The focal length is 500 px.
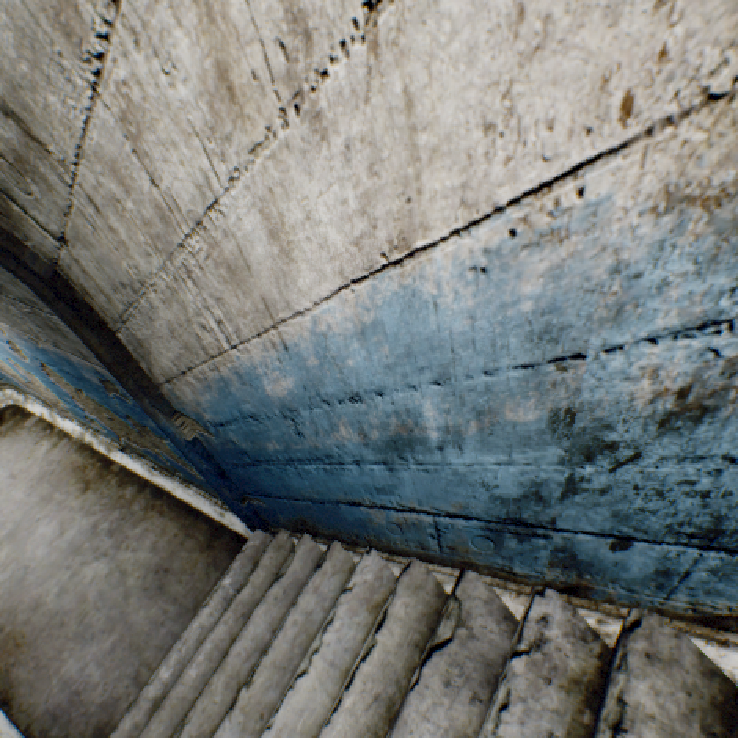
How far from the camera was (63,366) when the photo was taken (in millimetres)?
2890

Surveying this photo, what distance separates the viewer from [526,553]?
1.45 m

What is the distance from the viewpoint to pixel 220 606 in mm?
2969

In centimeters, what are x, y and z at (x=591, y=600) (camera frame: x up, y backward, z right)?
(-66, -145, 64)

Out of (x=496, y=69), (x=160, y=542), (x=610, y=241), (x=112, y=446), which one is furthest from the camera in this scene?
(x=112, y=446)

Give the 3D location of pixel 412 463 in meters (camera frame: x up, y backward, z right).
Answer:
(-0.26, -1.40, 0.12)

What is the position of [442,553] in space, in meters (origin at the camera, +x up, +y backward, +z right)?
(-0.67, -1.84, 0.26)

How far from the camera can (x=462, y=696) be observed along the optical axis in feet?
5.14

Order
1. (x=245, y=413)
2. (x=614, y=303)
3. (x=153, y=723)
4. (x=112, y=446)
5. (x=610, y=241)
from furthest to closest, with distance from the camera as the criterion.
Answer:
(x=112, y=446) > (x=153, y=723) > (x=245, y=413) > (x=614, y=303) > (x=610, y=241)

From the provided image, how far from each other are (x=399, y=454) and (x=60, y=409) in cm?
394

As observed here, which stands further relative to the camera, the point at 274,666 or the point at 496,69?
the point at 274,666

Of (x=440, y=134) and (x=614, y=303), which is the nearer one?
(x=440, y=134)

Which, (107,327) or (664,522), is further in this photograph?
(107,327)

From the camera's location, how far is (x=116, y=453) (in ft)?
13.3

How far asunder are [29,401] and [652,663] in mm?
5182

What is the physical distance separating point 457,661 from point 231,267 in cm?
141

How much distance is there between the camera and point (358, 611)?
212 centimetres

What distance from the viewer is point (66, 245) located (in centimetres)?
150

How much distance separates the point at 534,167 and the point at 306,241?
45 cm

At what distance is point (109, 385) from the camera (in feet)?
8.65

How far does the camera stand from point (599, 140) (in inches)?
21.4

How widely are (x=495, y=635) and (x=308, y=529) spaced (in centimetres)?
128

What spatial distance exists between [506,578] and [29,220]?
6.04 feet
